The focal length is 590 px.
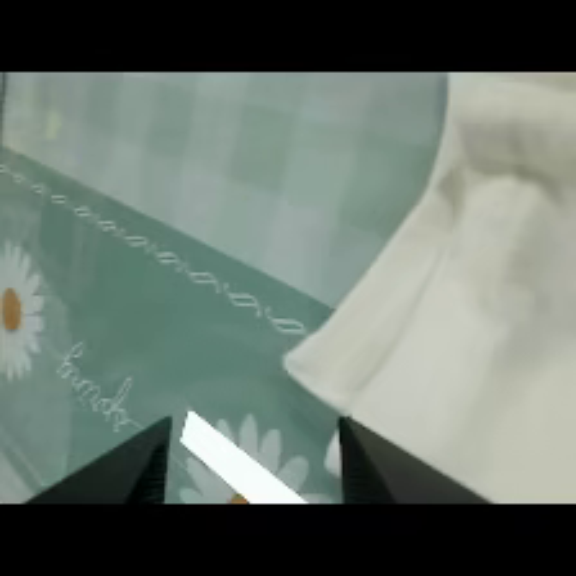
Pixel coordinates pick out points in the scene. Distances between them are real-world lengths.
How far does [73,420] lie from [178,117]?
240 millimetres

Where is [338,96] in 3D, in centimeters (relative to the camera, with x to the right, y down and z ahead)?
(4.0, -10.0, 26.4)

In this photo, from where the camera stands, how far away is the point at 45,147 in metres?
0.48

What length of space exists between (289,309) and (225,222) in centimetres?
6.8

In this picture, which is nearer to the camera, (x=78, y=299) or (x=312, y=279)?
(x=312, y=279)

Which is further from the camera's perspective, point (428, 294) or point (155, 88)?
point (155, 88)

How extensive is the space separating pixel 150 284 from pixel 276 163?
0.12 meters

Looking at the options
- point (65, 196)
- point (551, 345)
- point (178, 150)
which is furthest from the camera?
point (65, 196)

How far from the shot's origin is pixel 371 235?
0.26 m

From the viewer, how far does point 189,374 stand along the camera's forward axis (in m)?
0.35

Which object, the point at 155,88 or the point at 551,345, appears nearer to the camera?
the point at 551,345

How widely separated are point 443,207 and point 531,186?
34 millimetres

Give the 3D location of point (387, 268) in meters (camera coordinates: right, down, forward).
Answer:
(0.058, -0.022, 0.248)

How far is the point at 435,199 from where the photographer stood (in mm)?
233

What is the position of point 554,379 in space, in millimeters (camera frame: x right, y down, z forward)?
(105, 20, 203)

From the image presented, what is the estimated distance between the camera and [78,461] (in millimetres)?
448

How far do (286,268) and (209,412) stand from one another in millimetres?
100

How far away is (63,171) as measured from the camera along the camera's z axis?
0.46 meters

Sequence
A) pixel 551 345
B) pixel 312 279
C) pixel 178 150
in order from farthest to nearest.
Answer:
pixel 178 150
pixel 312 279
pixel 551 345

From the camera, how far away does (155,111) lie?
37.1 centimetres

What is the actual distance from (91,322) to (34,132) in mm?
182

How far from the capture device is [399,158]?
24.6 cm

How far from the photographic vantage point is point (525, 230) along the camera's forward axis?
0.677ft
